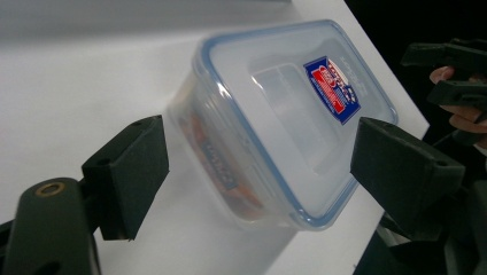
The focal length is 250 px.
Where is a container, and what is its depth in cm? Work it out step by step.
Pixel: (281, 88)
Opposite edges: (232, 33), (342, 208)
Apparent size = sqrt((342 - 232)^2 + (208 - 33)^2) = 207 px
True size: about 12.0 cm
Depth = focal length * true size / apparent size = 250 * 12.0 / 207 = 14.5 cm
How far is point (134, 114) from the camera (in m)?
0.167
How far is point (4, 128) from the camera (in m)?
0.125
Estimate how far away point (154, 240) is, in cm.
14.3
